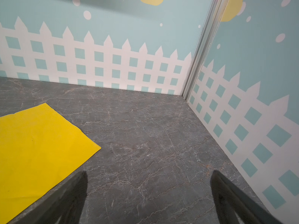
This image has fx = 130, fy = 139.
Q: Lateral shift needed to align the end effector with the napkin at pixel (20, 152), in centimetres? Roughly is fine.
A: left by 21
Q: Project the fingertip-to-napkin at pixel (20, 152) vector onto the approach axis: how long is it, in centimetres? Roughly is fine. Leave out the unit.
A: 10
